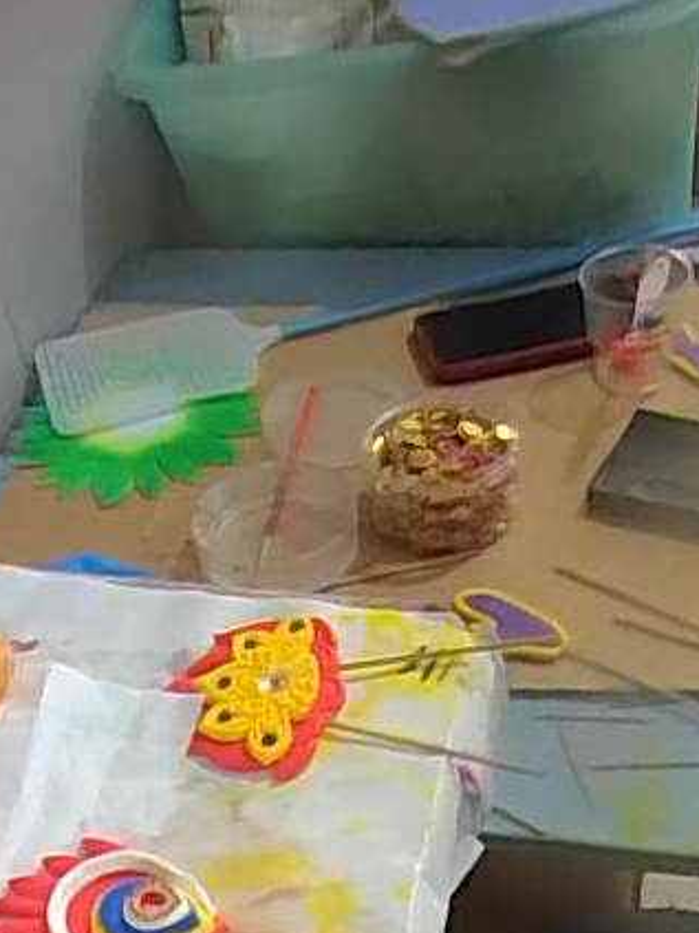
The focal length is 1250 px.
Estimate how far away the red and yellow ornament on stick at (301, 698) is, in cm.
51.4
